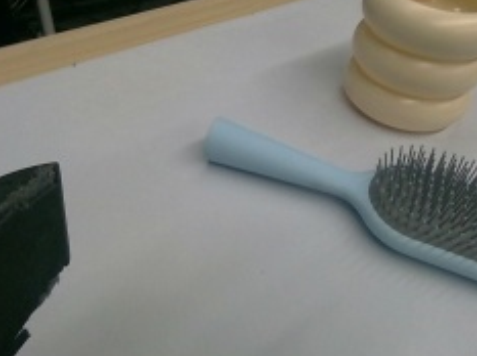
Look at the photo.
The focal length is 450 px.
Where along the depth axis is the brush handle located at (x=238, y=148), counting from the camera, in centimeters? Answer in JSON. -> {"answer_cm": 29.5}
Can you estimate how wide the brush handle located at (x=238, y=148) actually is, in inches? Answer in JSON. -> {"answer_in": 0.9}
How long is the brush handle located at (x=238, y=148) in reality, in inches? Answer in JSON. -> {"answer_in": 3.9}
